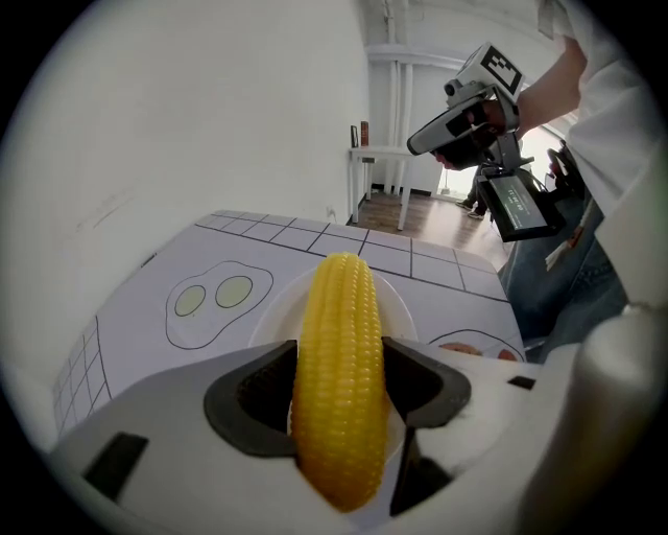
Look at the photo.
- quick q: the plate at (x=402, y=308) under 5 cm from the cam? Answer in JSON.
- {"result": false}
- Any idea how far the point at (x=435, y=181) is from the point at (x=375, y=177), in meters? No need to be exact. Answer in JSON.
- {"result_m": 1.02}
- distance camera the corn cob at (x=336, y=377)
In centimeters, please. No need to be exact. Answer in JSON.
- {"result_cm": 6}
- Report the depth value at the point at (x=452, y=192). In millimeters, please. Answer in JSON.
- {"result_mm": 2247}
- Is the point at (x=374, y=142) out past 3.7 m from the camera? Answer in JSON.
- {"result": false}
